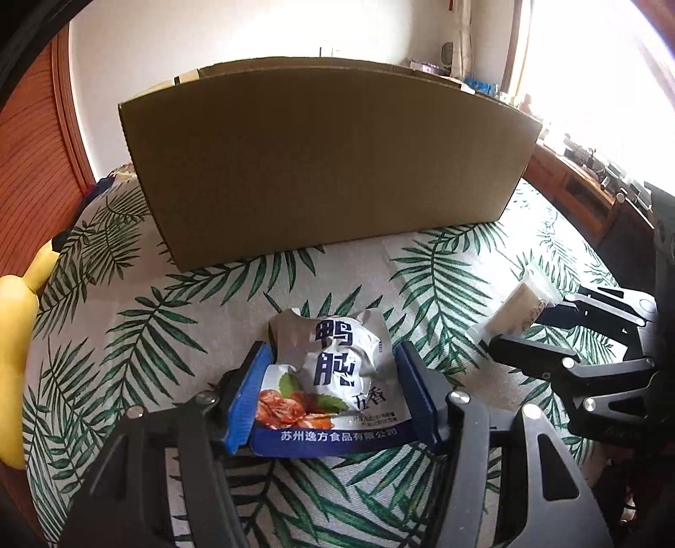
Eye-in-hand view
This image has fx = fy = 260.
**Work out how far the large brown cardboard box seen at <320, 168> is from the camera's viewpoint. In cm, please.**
about 13.5 centimeters

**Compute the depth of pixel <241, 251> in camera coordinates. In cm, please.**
about 16.6 centimeters

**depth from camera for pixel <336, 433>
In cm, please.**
about 8.8 centimeters

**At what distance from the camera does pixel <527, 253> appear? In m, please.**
about 0.210 meters

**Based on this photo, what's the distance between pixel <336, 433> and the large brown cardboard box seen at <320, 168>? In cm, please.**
about 13.0 centimeters

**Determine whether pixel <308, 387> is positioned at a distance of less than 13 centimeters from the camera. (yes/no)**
yes

